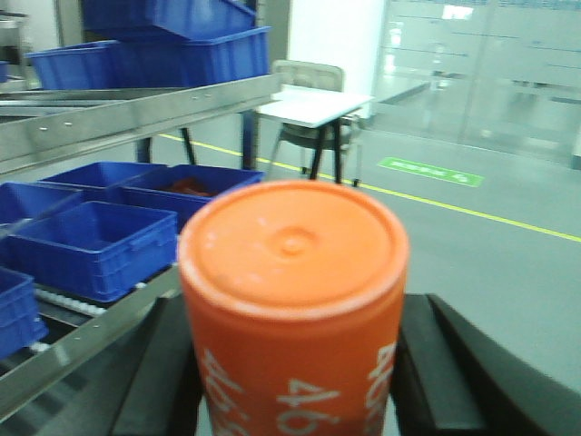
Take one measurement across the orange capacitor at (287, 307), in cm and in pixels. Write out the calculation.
Actual size ~ 4.0 cm
Edge pixels: (187, 307), (402, 307)
Size in the image = 402 - 187 = 215 px
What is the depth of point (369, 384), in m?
0.085
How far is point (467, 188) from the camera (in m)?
4.255
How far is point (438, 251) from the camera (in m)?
3.146
